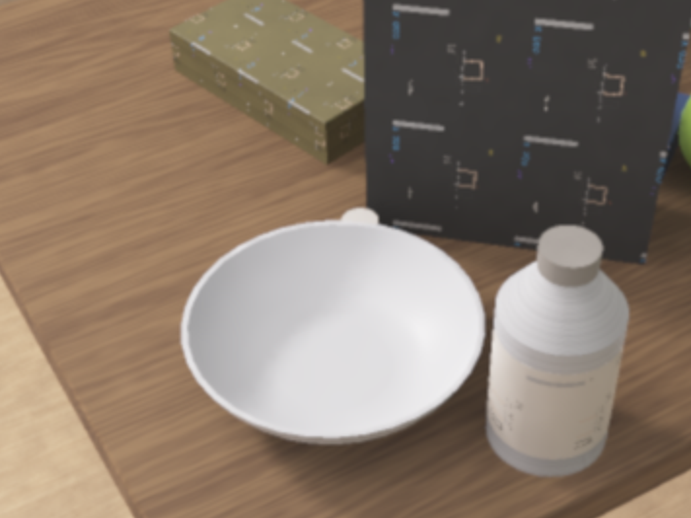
Between the bowl at column 333, row 332 and the bottle at column 555, row 357, the lens is nearest to the bottle.
Between point column 668, row 168 and the box at column 522, row 69, the lens is nearest to the box at column 522, row 69.
Relative to the camera, point column 324, row 254 sits at a depth of 30 inches.
